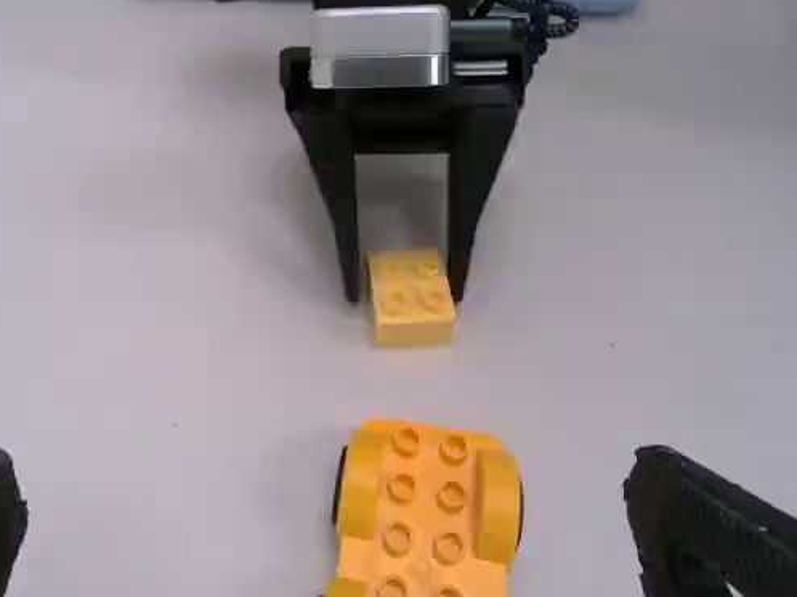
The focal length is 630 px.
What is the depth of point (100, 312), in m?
0.278
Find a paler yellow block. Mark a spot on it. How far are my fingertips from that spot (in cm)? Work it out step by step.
Where the fingertips would meet: at (326, 483), depth ~ 9.5 cm
Paler yellow block: at (414, 307), depth ~ 25.6 cm
Ahead = object depth - fingertip depth = 25.6 - 9.5 = 16.1 cm
Right of the fingertips ~ 3.7 cm
Down from the fingertips ~ -1.4 cm
Straight-line distance = sqrt(ahead**2 + right**2 + down**2) = sqrt(16.1**2 + 3.7**2 + (-1.4)**2) = 16.6 cm
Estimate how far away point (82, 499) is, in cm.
22.6
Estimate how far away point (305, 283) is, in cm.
28.6
